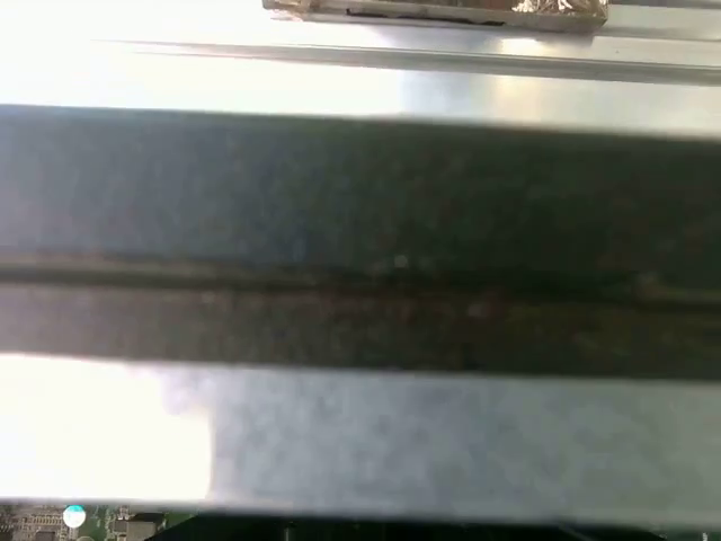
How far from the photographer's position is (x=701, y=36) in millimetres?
215

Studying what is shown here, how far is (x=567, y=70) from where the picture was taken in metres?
0.211

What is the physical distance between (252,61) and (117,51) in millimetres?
63

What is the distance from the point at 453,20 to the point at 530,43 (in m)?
0.038

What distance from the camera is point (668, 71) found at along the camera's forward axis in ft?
0.697

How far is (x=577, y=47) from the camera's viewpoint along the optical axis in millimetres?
211

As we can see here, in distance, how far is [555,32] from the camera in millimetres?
211

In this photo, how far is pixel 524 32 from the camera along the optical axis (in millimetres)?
211

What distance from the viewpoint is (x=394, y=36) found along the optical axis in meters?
0.209

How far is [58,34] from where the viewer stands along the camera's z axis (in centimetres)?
20.9

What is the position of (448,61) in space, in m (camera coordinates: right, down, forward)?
(0.043, -0.101, 0.209)

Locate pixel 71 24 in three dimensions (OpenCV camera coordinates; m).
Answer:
(-0.135, -0.118, 0.208)

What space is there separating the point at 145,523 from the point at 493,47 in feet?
0.806

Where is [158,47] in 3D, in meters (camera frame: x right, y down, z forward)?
(-0.093, -0.106, 0.207)

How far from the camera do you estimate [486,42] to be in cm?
21.0

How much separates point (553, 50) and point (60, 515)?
28.4 centimetres
